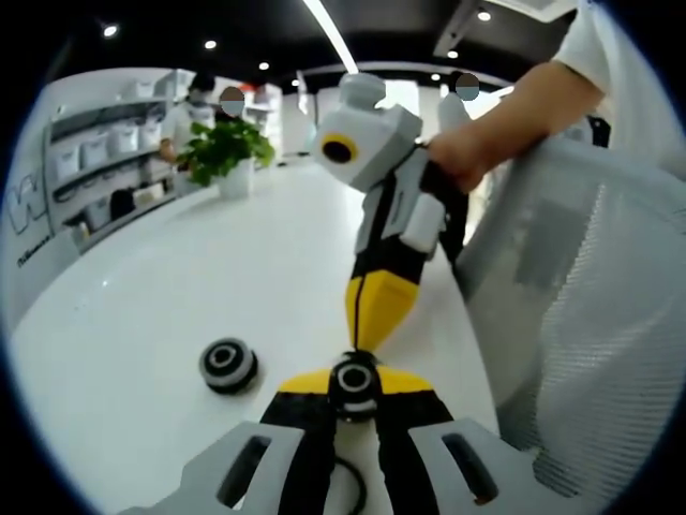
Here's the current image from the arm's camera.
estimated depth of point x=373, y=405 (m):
0.11
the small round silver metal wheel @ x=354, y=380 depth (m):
0.12
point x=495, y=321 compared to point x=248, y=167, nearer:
point x=495, y=321
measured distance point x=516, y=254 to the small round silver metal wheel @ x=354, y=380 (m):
0.18
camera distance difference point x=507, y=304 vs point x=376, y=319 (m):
0.04
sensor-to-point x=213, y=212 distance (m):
0.55
